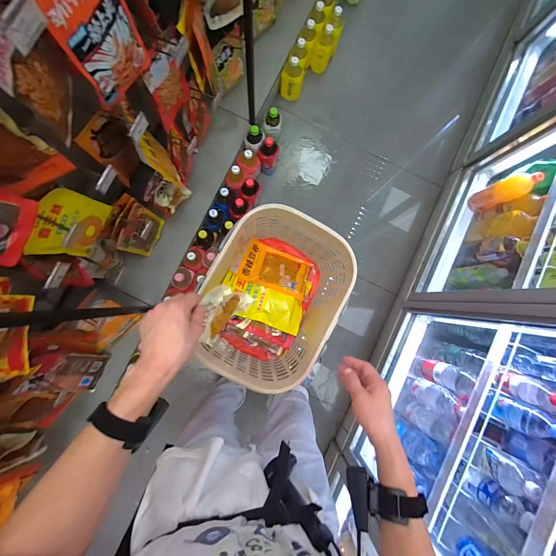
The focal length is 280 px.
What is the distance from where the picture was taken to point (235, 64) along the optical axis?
3.593 feet

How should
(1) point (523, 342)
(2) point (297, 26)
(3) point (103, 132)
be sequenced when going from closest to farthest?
(3) point (103, 132)
(1) point (523, 342)
(2) point (297, 26)

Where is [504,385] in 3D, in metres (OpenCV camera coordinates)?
(0.618, 0.295, 0.765)

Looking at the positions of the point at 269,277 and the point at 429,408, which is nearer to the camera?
the point at 269,277

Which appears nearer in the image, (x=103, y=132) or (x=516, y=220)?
(x=103, y=132)

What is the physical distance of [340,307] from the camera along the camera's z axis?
631mm

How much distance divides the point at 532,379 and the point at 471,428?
0.678 feet

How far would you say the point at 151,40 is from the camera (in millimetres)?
653

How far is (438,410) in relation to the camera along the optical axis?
98.9 centimetres

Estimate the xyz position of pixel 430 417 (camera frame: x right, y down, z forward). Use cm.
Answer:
(54.7, 49.8, 100.4)

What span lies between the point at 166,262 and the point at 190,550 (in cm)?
104.9

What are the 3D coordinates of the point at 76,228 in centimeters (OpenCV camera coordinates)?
(-44.1, -10.7, 61.4)

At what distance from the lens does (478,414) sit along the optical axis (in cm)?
78.3

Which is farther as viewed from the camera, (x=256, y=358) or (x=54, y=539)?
(x=256, y=358)

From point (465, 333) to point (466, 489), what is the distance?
1.615 ft

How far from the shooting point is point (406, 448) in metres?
1.008

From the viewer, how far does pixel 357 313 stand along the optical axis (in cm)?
215.4

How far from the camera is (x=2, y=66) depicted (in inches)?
16.38

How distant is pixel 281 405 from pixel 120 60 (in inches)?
41.28

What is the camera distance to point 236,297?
22.65 inches

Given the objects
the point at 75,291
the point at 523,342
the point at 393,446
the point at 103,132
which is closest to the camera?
the point at 393,446

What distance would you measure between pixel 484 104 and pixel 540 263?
931 mm

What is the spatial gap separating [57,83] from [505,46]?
1.864 m
